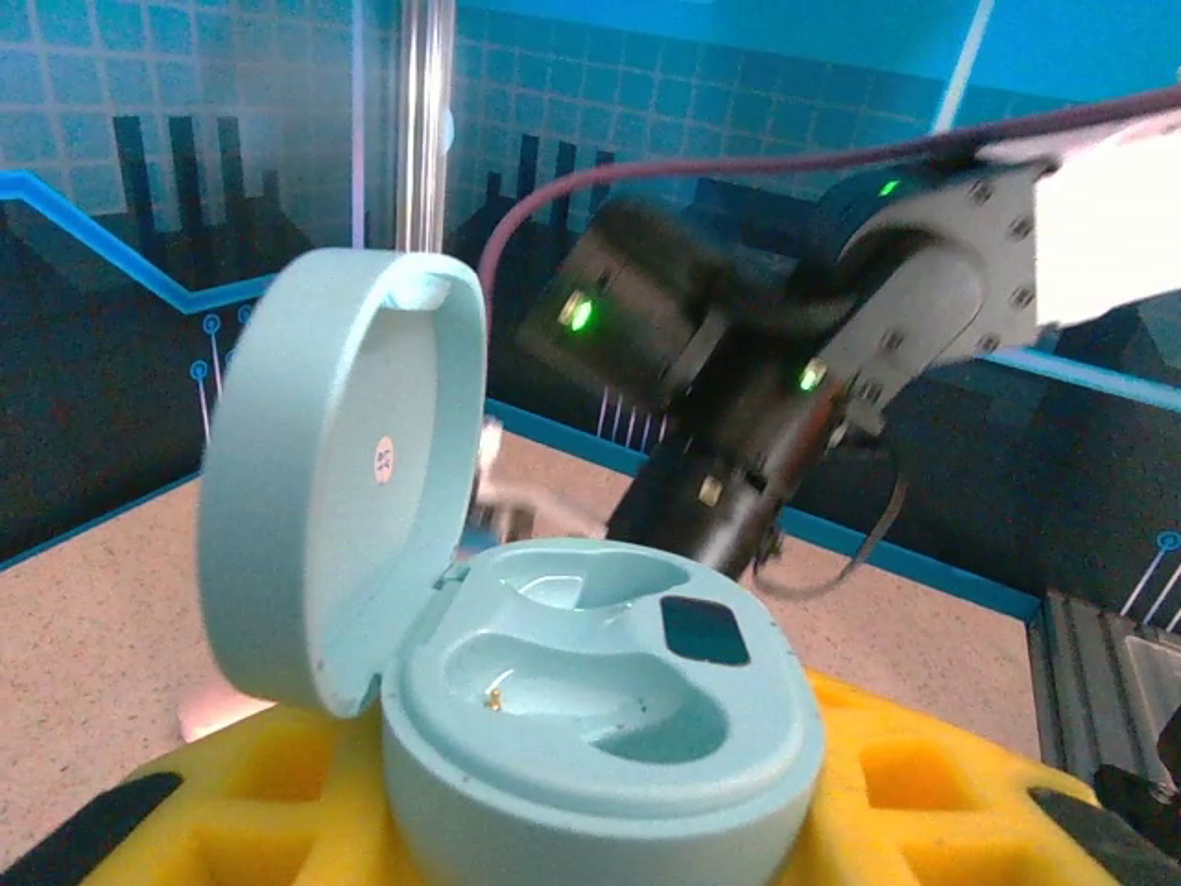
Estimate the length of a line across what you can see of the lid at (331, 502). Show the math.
Actual size: about 3.7 cm
Opposite edges: (292, 703), (382, 252)
Apparent size = sqrt((382 - 292)^2 + (703 - 252)^2) = 460 px
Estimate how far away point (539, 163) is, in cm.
73.4
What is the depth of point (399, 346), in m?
0.079
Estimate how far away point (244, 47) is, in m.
0.573
